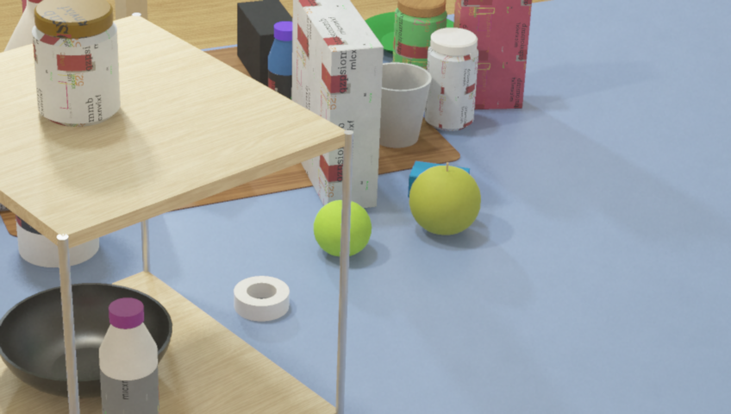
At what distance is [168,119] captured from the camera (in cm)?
139.6

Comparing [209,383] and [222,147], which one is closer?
[222,147]

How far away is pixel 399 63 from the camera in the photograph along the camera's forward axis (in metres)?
2.043

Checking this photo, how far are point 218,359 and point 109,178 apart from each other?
1.148ft

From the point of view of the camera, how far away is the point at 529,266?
179.5 centimetres

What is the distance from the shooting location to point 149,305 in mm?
1604

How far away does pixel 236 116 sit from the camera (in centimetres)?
140.5

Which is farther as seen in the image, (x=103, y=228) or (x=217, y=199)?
(x=217, y=199)

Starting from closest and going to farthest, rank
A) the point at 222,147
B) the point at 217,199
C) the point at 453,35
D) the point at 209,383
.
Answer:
1. the point at 222,147
2. the point at 209,383
3. the point at 217,199
4. the point at 453,35

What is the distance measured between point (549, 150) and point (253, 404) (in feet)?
2.162

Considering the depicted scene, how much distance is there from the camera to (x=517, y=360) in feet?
5.363

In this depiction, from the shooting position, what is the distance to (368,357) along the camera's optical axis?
163.1 centimetres

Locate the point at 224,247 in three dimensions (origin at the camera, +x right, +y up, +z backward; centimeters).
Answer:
(-15.7, -4.5, -180.8)

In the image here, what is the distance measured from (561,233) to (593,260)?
66 mm

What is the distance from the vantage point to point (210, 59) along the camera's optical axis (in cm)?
150.7

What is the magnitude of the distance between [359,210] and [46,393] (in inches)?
16.46

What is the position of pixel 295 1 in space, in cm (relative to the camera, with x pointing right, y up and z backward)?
(-8.3, 24.3, -191.7)
